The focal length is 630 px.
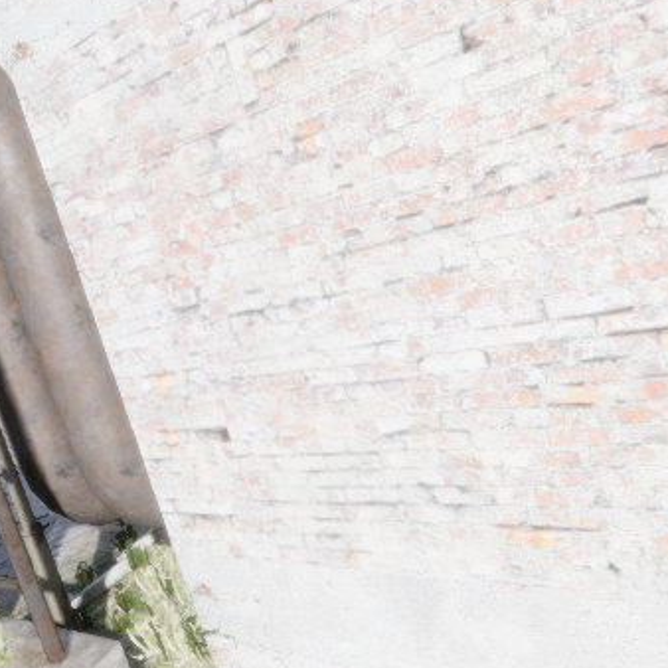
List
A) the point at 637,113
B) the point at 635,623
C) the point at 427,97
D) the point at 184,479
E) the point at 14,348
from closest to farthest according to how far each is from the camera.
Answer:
the point at 637,113 → the point at 427,97 → the point at 635,623 → the point at 184,479 → the point at 14,348

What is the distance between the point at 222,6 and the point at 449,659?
3.47 m

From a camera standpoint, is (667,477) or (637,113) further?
(667,477)

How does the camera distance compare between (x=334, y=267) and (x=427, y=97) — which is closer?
(x=427, y=97)

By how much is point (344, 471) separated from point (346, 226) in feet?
4.27

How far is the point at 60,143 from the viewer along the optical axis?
356 cm

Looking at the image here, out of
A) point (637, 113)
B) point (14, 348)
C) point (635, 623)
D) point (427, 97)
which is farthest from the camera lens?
point (14, 348)

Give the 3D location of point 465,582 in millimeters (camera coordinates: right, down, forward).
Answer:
(622, 1226, 3292)

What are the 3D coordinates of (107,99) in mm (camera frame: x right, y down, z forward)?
(-1255, -1292, 3313)

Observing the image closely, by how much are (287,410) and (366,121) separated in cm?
154

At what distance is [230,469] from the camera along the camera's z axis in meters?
3.76

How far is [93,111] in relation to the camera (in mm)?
3378

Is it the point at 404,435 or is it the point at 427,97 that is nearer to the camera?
the point at 427,97

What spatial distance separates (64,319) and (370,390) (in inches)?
106

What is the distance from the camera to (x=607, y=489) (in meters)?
2.85

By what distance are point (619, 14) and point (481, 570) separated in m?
2.44

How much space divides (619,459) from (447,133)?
59.1 inches

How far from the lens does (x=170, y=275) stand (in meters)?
3.50

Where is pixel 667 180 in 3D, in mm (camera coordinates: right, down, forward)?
(1145, -542, 2410)

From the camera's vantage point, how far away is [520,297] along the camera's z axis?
2.74 meters

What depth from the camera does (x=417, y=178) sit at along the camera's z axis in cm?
276

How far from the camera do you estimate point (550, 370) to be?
2787 millimetres

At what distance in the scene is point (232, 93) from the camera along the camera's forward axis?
2994 mm
